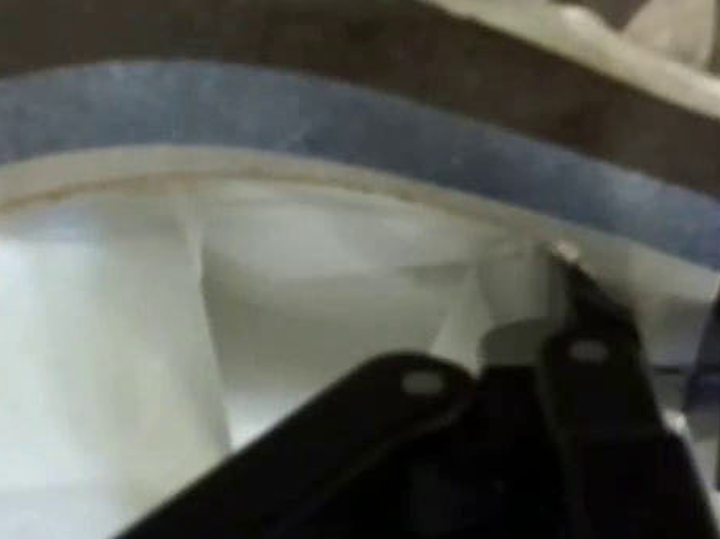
distance from camera to the surface at (x=162, y=79), in centimeters? Return JSON.
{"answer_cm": 12.4}
What's the range from the camera to the surface at (x=212, y=38), in centimeters? Return JSON.
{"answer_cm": 12.1}
Is it the surface at (x=535, y=331) or the surface at (x=394, y=105) that's closer to the camera? Return JSON.
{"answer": "surface at (x=394, y=105)"}
Does the surface at (x=230, y=490) fall at a range of less than 6cm from the camera? Return JSON.
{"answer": false}
The surface at (x=712, y=288) — depth, in centimeters? Return JSON.
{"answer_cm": 13.3}
